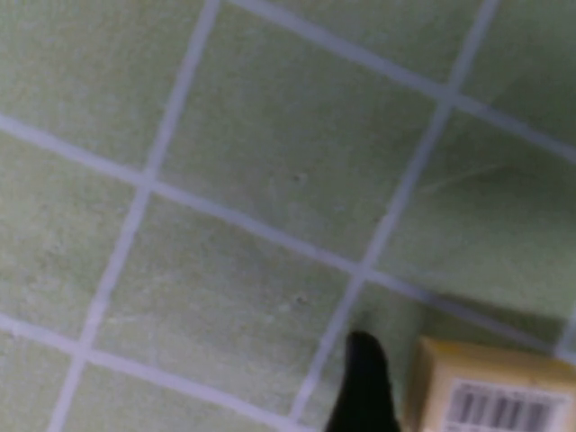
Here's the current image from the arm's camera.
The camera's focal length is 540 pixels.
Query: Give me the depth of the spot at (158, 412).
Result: 13.9 cm
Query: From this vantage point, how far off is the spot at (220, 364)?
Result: 13.7 cm
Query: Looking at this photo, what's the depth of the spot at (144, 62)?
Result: 11.7 cm
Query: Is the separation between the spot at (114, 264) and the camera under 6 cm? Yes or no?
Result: no
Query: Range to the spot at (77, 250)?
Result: 12.8 cm
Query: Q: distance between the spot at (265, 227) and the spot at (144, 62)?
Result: 4.5 cm
